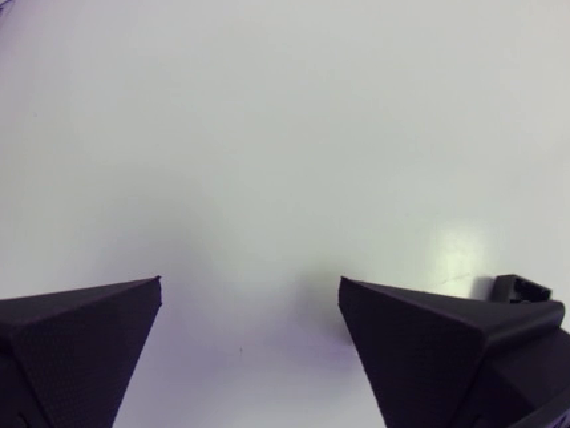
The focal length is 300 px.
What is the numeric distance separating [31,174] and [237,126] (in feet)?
0.66

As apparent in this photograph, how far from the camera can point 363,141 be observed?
164mm

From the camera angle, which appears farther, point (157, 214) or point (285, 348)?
point (157, 214)

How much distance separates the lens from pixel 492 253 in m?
0.14

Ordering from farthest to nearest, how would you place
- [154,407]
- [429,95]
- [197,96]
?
[197,96], [429,95], [154,407]

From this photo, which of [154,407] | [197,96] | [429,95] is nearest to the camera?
[154,407]

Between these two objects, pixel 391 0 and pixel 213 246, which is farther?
pixel 391 0

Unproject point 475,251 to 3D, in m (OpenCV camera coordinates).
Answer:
(0.104, 0.021, 0.141)

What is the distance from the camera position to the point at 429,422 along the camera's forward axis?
5.6 centimetres

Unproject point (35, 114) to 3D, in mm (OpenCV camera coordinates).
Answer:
(-256, -103, 222)

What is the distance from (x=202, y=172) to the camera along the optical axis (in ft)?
0.57

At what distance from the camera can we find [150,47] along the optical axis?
211 mm

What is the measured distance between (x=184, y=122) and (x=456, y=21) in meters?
0.23

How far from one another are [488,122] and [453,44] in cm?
6.8

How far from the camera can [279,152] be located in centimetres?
16.9

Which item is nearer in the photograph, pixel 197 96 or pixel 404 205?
pixel 404 205

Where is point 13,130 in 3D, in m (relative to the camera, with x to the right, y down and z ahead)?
(-0.298, -0.092, 0.225)

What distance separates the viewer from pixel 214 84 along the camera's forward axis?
0.619 feet

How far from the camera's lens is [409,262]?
0.476ft

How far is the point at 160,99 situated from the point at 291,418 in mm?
221

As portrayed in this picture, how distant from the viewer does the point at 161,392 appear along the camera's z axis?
0.14m

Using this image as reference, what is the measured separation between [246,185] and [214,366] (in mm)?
102
